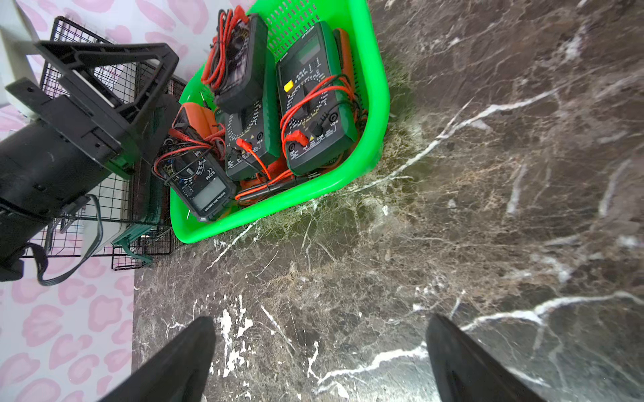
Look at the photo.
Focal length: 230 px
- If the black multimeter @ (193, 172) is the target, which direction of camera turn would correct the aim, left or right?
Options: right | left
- left
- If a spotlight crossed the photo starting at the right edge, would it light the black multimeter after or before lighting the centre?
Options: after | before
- after
